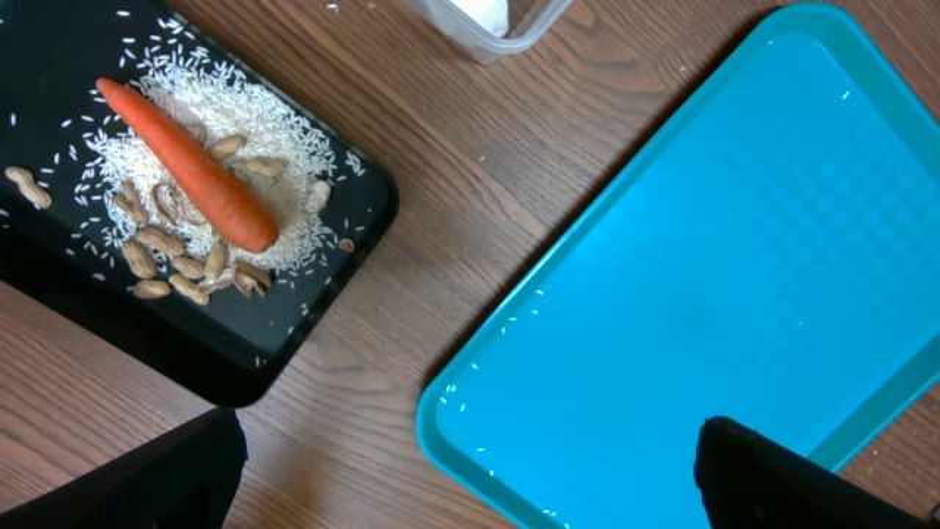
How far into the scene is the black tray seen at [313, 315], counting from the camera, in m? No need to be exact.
0.33
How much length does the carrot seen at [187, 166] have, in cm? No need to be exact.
14
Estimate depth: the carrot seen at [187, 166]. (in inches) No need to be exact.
11
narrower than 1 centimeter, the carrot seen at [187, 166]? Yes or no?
No.
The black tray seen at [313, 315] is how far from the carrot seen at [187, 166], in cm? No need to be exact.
12
